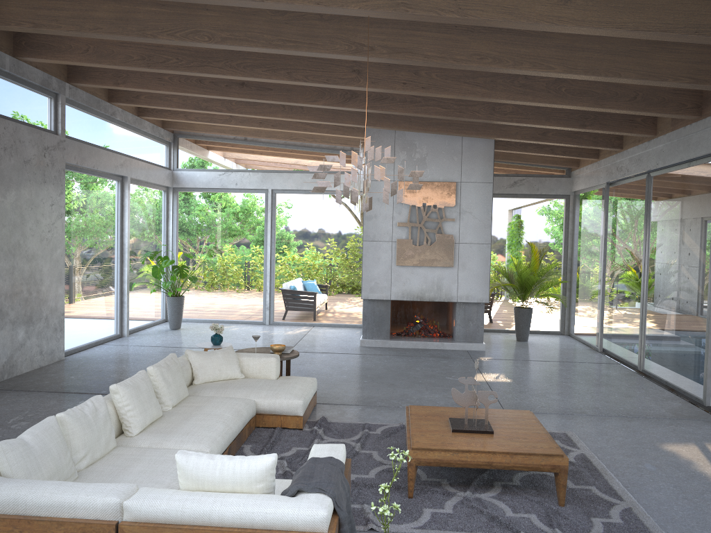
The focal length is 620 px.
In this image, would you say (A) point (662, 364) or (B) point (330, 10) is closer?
(B) point (330, 10)

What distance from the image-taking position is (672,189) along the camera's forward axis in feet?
25.2

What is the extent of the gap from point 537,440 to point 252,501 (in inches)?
90.8

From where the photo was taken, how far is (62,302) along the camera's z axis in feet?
27.3

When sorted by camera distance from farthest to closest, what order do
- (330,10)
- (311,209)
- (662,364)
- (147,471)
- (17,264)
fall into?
(311,209)
(662,364)
(17,264)
(330,10)
(147,471)

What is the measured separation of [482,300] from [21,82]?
707cm

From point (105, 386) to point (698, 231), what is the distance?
6946 mm

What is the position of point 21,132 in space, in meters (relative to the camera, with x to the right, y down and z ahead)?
(-3.97, -1.59, 7.33)

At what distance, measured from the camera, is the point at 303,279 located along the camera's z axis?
40.0 feet

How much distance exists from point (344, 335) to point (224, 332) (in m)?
2.16

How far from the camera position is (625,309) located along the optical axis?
914 cm

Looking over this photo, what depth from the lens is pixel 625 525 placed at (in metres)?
3.78

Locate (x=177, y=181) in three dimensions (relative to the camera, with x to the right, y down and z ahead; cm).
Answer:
(-353, -169, 1222)

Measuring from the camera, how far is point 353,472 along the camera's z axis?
4542 millimetres

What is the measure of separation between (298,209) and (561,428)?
296 inches

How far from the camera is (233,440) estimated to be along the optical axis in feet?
15.7

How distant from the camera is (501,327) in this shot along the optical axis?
39.2 feet

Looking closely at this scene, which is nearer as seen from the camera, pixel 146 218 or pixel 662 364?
pixel 662 364

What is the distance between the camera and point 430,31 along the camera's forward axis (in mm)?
5653

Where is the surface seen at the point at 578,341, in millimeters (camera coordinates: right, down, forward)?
(4050, 1354, 11173)

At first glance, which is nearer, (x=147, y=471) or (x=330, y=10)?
(x=147, y=471)

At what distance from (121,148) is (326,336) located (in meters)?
4.69

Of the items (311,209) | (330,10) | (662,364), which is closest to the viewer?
(330,10)
